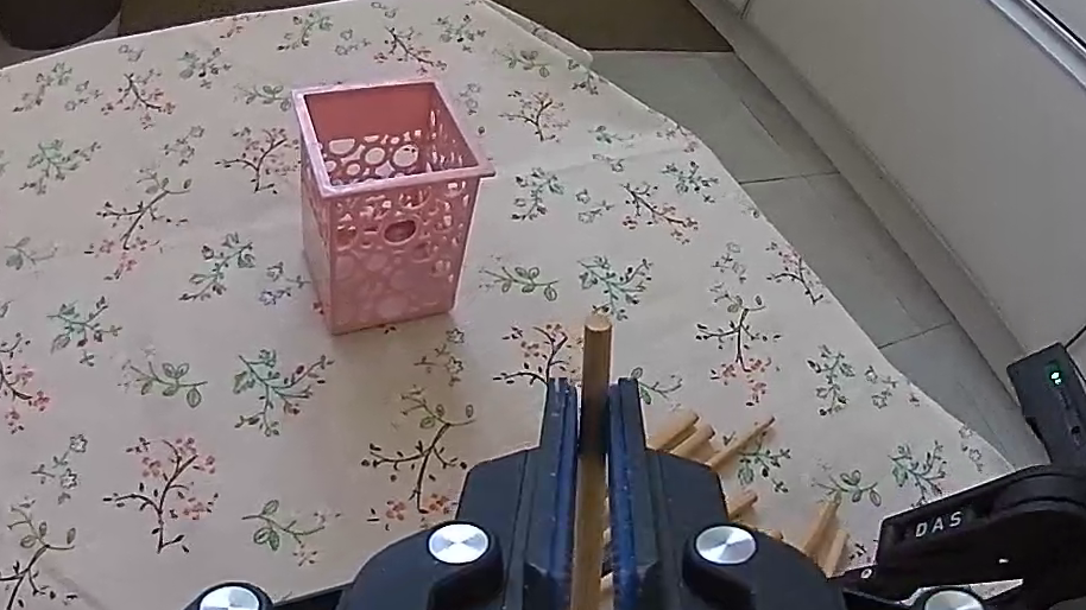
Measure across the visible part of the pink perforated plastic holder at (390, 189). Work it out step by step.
Actual span ≈ 11.9 cm
Edge pixels: (387, 82), (407, 319)
Span in the image = √((407 - 387)² + (319 - 82)²) = 238 px
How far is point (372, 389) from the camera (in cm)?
33.6
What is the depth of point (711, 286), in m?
0.45
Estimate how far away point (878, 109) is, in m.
0.96
